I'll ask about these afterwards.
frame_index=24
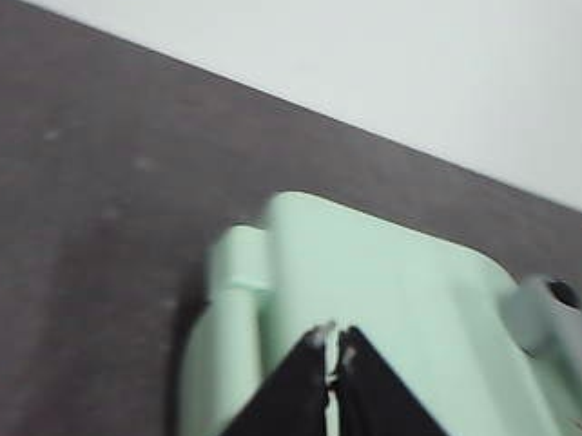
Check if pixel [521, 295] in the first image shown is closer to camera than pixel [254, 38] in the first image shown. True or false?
True.
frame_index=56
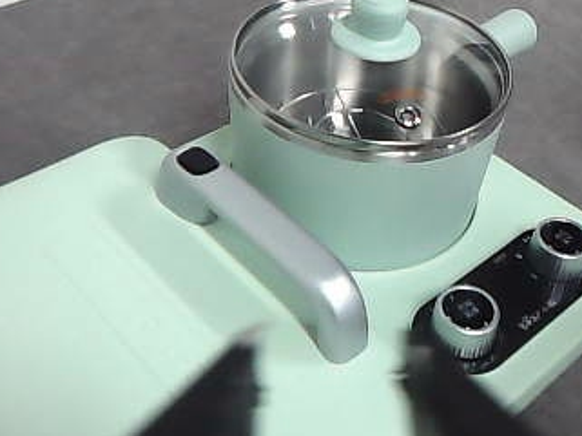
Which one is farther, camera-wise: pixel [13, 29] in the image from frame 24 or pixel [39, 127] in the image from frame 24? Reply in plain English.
Farther: pixel [13, 29] in the image from frame 24
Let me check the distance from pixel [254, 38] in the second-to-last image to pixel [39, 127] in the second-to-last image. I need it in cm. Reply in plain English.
Approximately 24.9 cm.
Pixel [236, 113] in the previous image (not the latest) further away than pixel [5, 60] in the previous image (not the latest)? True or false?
True.
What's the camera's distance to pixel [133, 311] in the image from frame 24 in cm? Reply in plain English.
Roughly 46.4 cm from the viewpoint.
